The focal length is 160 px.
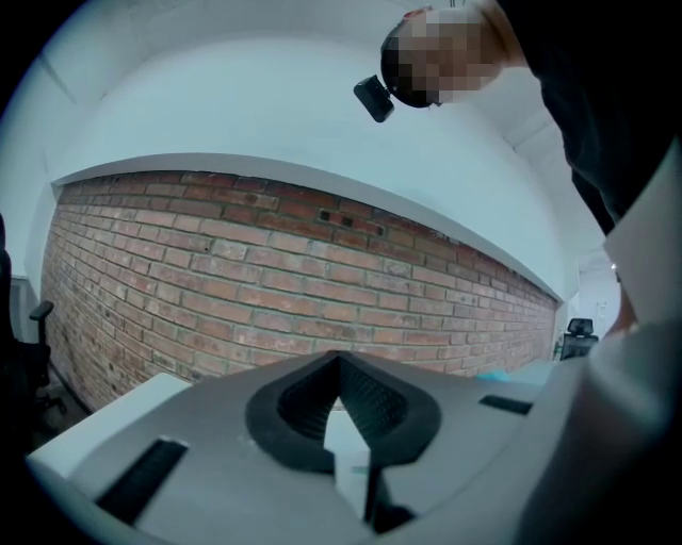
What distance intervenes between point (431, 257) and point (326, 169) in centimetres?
48.8

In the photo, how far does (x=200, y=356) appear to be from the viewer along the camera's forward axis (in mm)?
372

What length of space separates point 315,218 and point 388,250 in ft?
0.870

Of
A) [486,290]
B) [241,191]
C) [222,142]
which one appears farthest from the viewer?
[486,290]

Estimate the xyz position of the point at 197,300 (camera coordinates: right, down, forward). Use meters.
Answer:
(-0.426, 0.083, 0.390)

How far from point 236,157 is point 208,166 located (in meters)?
0.134

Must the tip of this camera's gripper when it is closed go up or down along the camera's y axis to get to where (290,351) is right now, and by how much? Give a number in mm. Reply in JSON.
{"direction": "down", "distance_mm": 179}

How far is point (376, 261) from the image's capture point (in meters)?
0.524

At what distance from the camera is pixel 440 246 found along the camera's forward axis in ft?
1.955

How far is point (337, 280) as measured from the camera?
1.604 feet

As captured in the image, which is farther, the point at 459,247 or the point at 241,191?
the point at 459,247

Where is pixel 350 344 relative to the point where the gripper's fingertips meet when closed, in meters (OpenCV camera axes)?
(0.026, 0.169, 0.367)

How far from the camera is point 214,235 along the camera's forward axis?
0.419 m

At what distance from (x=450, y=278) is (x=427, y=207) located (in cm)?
34.1

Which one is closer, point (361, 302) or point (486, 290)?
point (361, 302)

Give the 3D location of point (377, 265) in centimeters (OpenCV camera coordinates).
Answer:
(12.8, -2.6, 52.3)

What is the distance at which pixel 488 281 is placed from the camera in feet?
2.163

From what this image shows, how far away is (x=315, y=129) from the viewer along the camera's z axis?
37.0cm

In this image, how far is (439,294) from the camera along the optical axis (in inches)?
22.50

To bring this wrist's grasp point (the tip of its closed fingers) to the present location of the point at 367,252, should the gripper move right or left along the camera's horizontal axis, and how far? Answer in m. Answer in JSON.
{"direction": "right", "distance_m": 0.084}

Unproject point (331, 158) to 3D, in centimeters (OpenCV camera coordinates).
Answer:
(-1.9, -30.4, 37.0)

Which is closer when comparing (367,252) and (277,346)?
(277,346)

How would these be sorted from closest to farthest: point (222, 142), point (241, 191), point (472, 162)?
point (222, 142) → point (241, 191) → point (472, 162)

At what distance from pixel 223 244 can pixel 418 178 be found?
0.633 meters

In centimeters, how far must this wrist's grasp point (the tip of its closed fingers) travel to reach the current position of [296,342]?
39.0

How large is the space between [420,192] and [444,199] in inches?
4.21

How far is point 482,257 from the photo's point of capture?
2.170 ft
